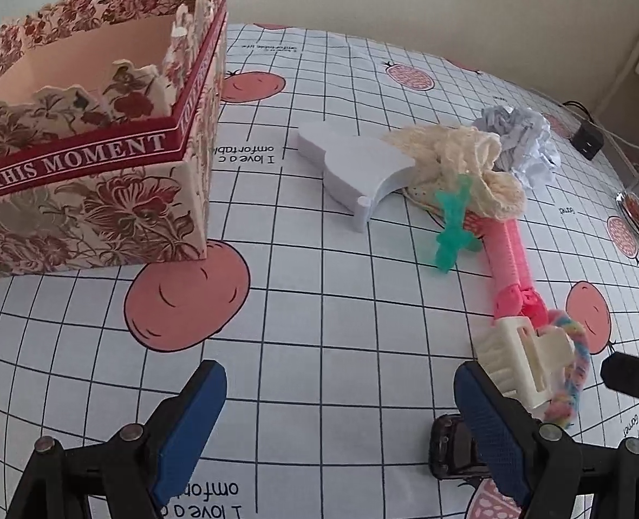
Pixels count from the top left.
Q1. Distance from the open floral box at (x=69, y=164) to the point at (x=361, y=56)?
(A) 370 mm (B) 580 mm (C) 909 mm
A1. (A) 370 mm

Q2. So how far away from us is the open floral box at (x=69, y=164) in this picture?
(A) 164 mm (B) 63 mm (C) 102 mm
A2. (C) 102 mm

Q3. Need to know if the point at (x=621, y=280) is further from the camera than the point at (x=306, y=27).
(A) Yes (B) No
A3. (B) No

